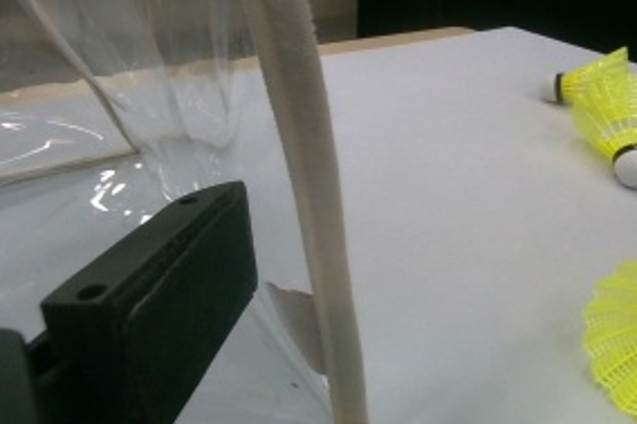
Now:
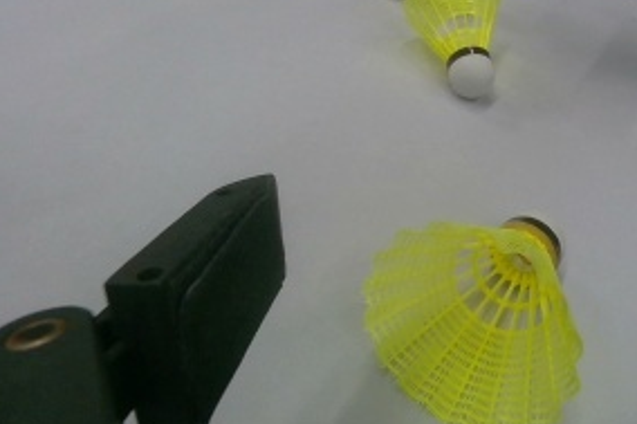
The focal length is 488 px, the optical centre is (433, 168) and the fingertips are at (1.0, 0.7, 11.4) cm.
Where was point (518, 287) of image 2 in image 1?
out of view
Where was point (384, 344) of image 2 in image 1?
[597, 363]
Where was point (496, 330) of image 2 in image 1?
out of view
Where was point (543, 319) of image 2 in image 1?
out of view
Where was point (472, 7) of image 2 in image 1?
[634, 112]
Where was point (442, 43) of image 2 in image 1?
[608, 141]
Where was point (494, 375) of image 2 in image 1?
out of view
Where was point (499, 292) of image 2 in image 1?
out of view
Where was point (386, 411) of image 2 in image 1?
[602, 417]
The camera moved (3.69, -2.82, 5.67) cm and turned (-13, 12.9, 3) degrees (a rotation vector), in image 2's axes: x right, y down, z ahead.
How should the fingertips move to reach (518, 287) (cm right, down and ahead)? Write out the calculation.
Match in image 1: out of view, so can't triangulate
Depth ~ 18.1 cm
Right of the camera = (x - centre x) * depth / focal length = (518 - 433) * 18.1 / 488 = 3.2 cm
Down from the camera = (y - centre y) * depth / focal length = (287 - 168) * 18.1 / 488 = 4.4 cm
Offset = (right, down, depth) - fingertips = (3.2, 4.4, 18.1) - (1.0, 0.7, 11.4) = (2.2, 3.7, 6.7) cm
Between the fingers? no
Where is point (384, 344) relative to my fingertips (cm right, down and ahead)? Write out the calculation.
Match in image 1: (597, 363)
Lens distortion: small
With the camera's turn undone = (597, 363) rotated by (13, -12.9, -3) degrees = (481, 232)
Disparity in y = 232 - 344 = -112 px
Pixels from centre = 232 - 168 = 64 px
Depth = (focal length * move down - pixels from centre * move ahead) / disparity = (488 * (-2.82) - 64 * 5.67) / (-112) = (-1376.16 - 362.88) / (-112) = -1739.04 / (-112) = 15.5 cm
Right of the camera = (x - centre x) * depth / focal length = (384 - 433) * 15.5 / 488 = -1.6 cm
Down from the camera = (y - centre y) * depth / focal length = (344 - 168) * 15.5 / 488 = 5.6 cm
Offset = (right, down, depth) - fingertips = (-1.6, 5.6, 15.5) - (1.0, 0.7, 11.4) = (-2.6, 4.9, 4.1) cm
Between the fingers? no
